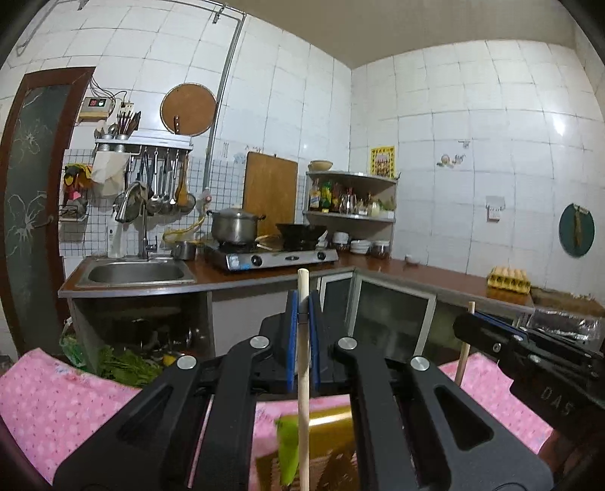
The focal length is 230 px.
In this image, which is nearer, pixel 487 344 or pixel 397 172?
pixel 487 344

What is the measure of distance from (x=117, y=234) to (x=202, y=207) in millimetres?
543

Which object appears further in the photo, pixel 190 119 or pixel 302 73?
pixel 302 73

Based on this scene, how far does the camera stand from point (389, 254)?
1.83 m

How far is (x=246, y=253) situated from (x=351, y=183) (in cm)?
115.3

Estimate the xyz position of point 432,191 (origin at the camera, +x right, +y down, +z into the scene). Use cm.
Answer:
(99.1, -37.6, 154.7)

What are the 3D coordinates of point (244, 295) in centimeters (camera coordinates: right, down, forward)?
(-25.7, 24.8, 100.9)

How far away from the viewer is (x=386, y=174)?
185.4 cm

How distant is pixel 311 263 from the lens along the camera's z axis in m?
1.29

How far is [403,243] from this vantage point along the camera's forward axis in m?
1.76

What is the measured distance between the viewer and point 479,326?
0.10 metres

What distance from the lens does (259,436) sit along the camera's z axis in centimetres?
23.0

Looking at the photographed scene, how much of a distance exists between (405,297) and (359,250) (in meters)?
0.78

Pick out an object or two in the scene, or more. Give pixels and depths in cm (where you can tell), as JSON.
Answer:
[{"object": "blurred yellow box", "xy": [329, 423], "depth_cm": 12.5}, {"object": "pale wooden chopstick", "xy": [303, 363]}]

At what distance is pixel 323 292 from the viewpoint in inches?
49.95

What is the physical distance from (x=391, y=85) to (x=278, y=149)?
4.194 ft

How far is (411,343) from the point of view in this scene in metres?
1.13

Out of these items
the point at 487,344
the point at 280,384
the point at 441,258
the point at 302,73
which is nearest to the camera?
the point at 280,384
